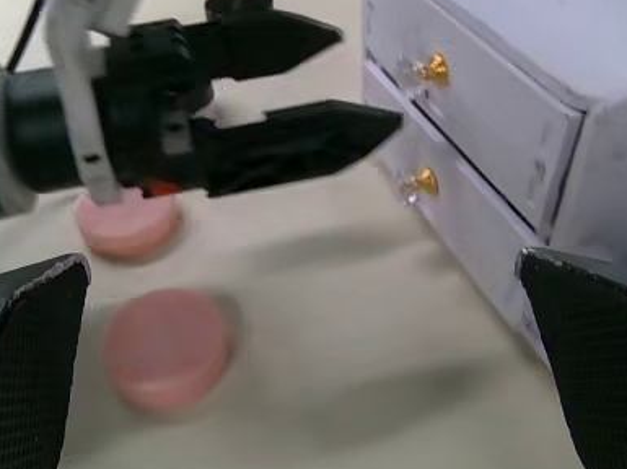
Measured in 3D, the distance from the small gold knob at (434,72) to the pink sponge at (166,346) is 6.3 in.
